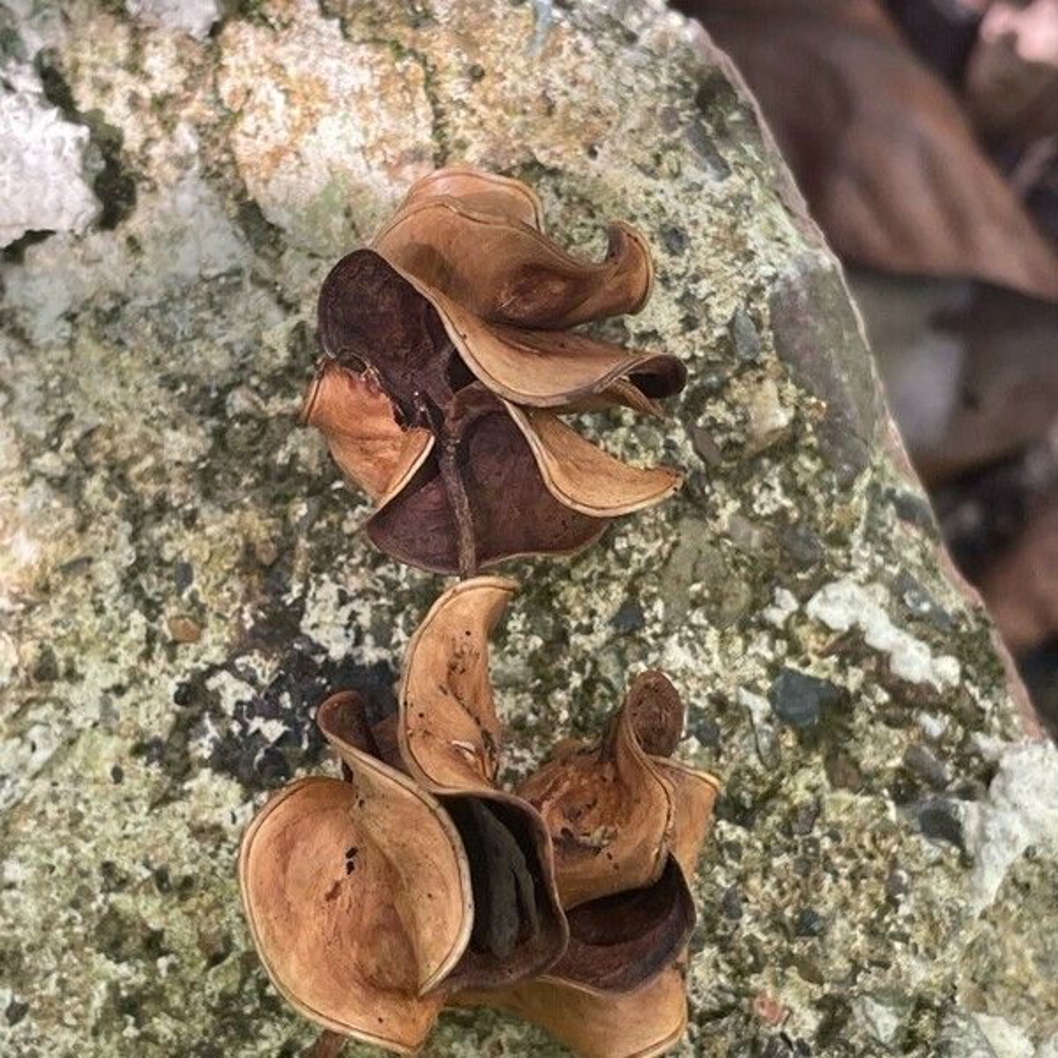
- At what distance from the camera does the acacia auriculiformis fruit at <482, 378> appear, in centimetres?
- 29 centimetres
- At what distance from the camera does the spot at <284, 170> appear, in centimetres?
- 36 centimetres
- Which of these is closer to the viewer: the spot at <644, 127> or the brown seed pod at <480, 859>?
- The brown seed pod at <480, 859>
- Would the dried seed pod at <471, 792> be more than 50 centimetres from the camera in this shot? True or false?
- False
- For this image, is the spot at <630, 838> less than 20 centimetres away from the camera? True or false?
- False
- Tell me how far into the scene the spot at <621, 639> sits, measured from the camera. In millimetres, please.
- 351 millimetres
